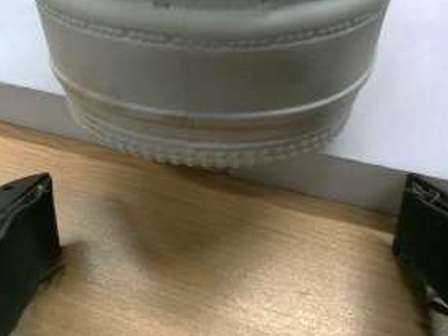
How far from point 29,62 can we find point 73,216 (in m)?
0.058

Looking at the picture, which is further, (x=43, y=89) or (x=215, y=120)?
(x=43, y=89)

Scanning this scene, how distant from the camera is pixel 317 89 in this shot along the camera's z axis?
68 mm

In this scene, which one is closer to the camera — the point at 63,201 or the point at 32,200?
the point at 32,200

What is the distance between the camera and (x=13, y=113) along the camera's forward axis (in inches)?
4.60

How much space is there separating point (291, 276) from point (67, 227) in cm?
6.6

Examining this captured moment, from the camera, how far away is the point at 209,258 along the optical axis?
96 mm

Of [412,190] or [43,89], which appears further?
[43,89]

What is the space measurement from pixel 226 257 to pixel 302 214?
0.028m

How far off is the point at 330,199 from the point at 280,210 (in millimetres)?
17

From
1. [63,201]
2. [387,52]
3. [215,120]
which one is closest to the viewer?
[215,120]

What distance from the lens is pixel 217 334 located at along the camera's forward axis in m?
0.084

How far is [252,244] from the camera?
0.327 feet

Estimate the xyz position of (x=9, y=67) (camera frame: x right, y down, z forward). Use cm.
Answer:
(-7.4, -3.5, 11.2)

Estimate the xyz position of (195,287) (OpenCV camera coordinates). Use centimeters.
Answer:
(-0.8, 3.2, 9.1)

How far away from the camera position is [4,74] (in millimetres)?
109

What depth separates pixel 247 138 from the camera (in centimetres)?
7.2

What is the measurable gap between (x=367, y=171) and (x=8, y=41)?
0.431 ft

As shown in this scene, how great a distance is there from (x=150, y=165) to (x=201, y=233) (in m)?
0.030

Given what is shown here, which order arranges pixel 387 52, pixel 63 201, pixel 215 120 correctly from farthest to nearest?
pixel 387 52, pixel 63 201, pixel 215 120

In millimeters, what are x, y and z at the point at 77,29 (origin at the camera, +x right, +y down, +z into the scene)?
(-27, -25, 59)

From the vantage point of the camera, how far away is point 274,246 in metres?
0.100

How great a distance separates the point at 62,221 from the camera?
0.326ft
